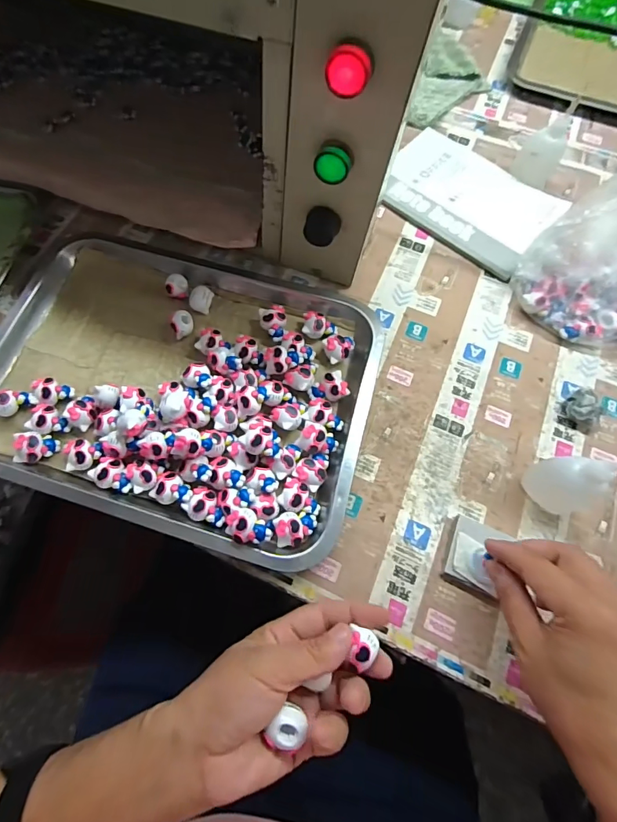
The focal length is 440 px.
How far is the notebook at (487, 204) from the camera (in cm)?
51.1
